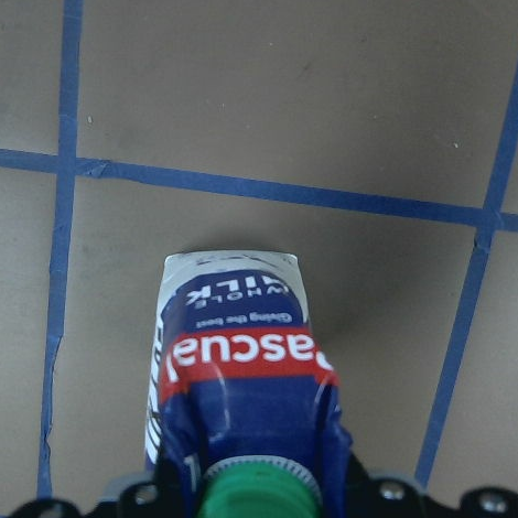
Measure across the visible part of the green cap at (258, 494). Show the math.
True size ~ 2.6 cm
Endpoints: (205, 494), (312, 494)
Apparent size = 312 - 205 = 107 px
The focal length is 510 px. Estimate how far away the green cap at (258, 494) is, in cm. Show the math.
Distance from the camera = focal length * true size / apparent size = 510 * 2.6 / 107 = 12.4 cm
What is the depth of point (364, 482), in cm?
11.6
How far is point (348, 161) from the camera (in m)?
0.282
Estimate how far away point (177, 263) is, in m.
0.270
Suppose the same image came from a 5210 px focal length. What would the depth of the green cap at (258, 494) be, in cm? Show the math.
Distance from the camera = focal length * true size / apparent size = 5210 * 2.6 / 107 = 126.6 cm
